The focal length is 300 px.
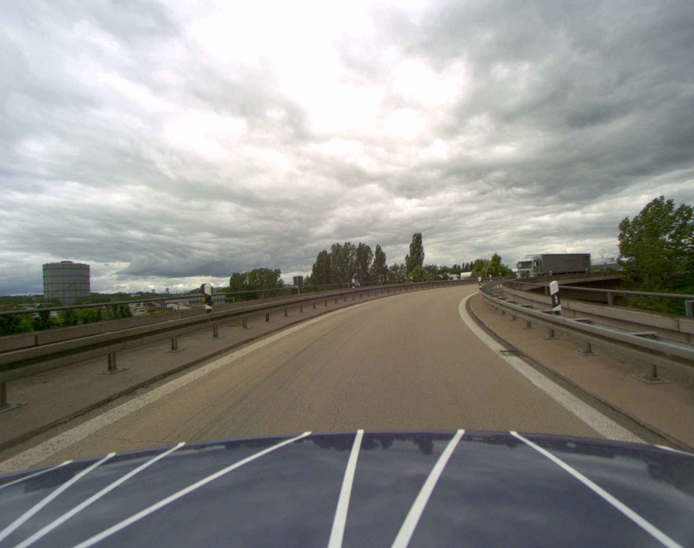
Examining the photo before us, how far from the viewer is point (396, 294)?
2372cm

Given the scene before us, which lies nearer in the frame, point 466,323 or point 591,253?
point 466,323

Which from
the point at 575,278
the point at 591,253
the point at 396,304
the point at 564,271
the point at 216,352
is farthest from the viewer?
the point at 591,253

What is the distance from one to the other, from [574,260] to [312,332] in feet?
173

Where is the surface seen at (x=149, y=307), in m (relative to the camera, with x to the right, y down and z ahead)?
(-4.36, 0.76, 6.82)

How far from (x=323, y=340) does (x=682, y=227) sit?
62933mm

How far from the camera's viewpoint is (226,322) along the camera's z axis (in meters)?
7.44

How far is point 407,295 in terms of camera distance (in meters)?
22.4

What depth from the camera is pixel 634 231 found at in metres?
46.2

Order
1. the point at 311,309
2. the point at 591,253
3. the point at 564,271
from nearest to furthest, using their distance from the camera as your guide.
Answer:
the point at 311,309, the point at 564,271, the point at 591,253

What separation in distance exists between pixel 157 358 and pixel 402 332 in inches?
237

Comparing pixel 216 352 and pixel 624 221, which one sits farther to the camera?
pixel 624 221

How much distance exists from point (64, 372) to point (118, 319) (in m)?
91.0

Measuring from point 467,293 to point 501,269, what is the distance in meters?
33.5

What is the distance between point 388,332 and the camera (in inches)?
345

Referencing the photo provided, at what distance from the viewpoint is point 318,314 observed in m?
12.6

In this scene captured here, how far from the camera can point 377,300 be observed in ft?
61.7

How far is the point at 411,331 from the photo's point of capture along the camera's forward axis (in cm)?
872

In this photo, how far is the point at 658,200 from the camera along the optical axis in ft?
143

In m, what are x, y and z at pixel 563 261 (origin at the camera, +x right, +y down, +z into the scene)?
(33.80, -1.96, 44.64)

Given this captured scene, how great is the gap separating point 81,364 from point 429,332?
24.4 feet

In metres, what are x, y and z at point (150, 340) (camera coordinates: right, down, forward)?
(-3.27, 1.12, 5.14)

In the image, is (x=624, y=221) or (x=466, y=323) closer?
(x=466, y=323)
